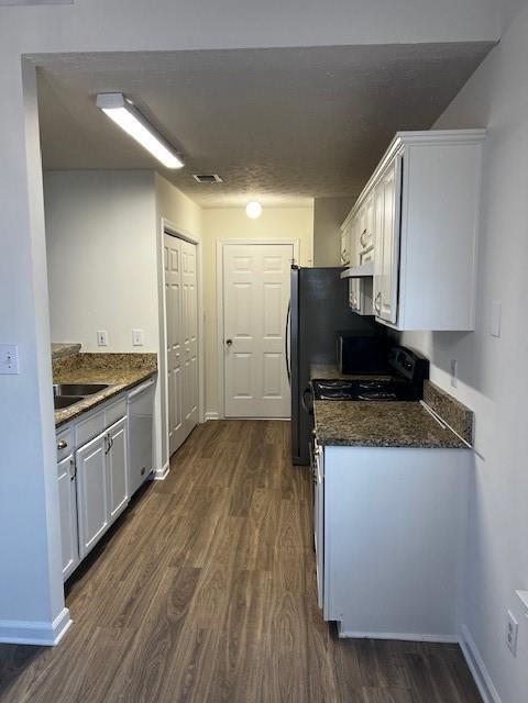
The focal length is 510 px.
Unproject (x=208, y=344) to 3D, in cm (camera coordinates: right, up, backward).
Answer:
(-62, 8, -570)

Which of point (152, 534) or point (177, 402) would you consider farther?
point (177, 402)

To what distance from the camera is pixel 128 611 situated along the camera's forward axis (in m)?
2.33

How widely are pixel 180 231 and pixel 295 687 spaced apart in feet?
11.5

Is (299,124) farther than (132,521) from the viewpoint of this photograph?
No

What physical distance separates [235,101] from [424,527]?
2.01 meters

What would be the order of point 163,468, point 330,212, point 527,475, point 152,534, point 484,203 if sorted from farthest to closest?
point 330,212
point 163,468
point 152,534
point 484,203
point 527,475

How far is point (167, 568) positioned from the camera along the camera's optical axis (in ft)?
8.85

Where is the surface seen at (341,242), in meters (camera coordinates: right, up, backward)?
(0.72, 1.02, -4.72)

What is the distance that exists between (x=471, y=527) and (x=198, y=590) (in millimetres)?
1332

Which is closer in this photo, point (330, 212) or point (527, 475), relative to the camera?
point (527, 475)

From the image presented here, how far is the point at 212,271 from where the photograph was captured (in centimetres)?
560

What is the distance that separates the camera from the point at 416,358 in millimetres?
2738

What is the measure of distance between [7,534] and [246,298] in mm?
3864

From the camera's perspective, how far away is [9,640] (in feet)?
6.99

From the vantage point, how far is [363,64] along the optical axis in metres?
1.90

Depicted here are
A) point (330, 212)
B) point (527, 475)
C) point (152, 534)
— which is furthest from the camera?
point (330, 212)

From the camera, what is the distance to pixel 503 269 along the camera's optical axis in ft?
5.56

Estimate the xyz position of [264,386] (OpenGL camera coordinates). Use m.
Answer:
(0.01, -0.39, -5.71)

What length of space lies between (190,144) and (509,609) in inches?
107

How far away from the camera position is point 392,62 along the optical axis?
6.18ft

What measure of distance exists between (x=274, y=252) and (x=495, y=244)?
12.8 ft

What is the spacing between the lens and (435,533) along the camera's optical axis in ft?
6.77
